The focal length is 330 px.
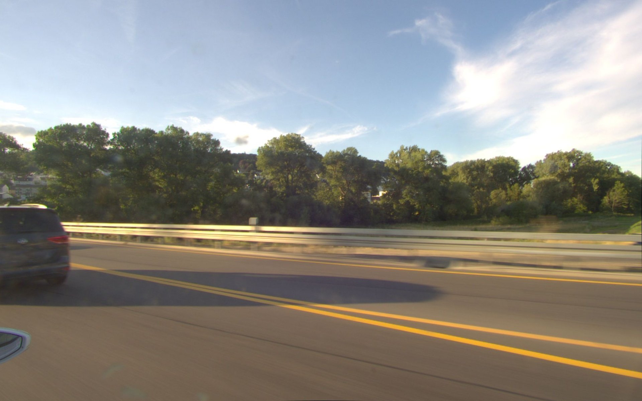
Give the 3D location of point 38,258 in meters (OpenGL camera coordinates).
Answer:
(-4.87, -0.86, -5.66)

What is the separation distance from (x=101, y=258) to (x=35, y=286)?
14.4ft

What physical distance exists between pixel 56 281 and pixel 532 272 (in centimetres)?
1050

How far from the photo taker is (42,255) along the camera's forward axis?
18.8 feet

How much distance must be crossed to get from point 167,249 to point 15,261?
8.09 metres

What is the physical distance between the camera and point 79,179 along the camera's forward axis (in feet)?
249

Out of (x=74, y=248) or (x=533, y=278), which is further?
(x=533, y=278)

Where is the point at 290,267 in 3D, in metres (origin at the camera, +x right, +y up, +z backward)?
(-0.84, -1.58, -8.82)

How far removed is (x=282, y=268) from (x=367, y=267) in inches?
91.2

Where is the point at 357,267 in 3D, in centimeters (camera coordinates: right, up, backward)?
(98, -160, -893)

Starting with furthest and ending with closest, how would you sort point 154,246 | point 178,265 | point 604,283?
point 154,246
point 178,265
point 604,283

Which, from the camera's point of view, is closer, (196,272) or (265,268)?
(196,272)

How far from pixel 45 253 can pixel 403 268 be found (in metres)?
7.64

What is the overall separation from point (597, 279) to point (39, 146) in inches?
4147

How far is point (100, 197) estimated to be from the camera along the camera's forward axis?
7899 centimetres

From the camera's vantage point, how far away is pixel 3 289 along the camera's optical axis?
6.15 meters

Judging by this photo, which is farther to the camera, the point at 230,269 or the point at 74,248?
the point at 230,269

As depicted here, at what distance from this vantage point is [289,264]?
9353 millimetres

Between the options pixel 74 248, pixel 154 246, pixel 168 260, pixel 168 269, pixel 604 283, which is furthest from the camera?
pixel 154 246

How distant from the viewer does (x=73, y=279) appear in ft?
21.0

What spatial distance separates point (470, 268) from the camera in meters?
8.51

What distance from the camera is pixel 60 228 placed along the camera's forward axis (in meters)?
6.07

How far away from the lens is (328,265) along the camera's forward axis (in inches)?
365
